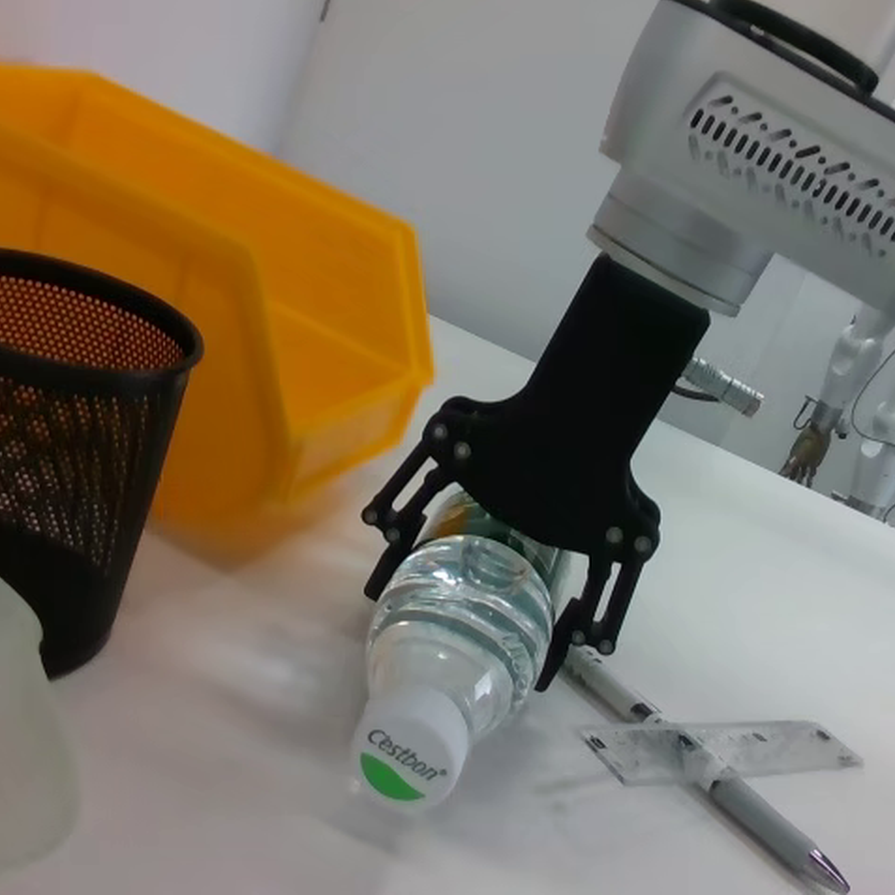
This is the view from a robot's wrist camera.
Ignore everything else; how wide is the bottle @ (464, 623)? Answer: 5.5 cm.
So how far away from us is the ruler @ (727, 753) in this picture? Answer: 44.7 cm.
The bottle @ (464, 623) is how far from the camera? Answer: 36.1 cm.
